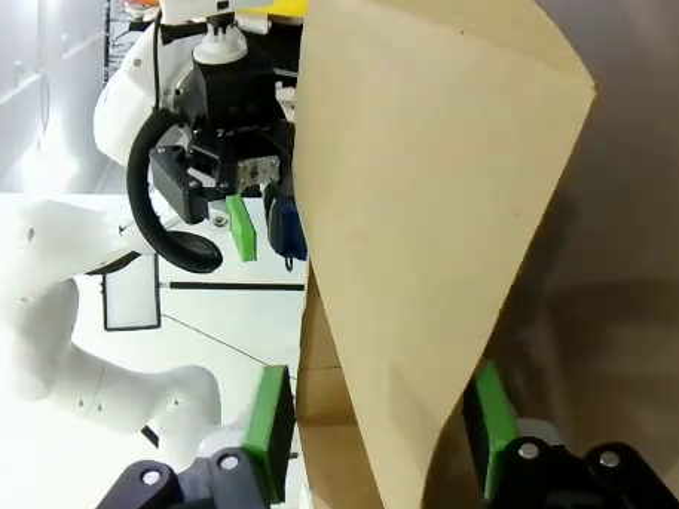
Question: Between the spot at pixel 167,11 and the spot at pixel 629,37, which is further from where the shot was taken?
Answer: spot at pixel 167,11

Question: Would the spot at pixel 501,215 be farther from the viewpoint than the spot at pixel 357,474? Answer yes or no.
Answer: no

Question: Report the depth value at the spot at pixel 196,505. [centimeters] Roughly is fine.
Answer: 10

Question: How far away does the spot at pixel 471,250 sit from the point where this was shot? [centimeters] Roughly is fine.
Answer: 13

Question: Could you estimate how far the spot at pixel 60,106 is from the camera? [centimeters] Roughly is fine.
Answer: 405

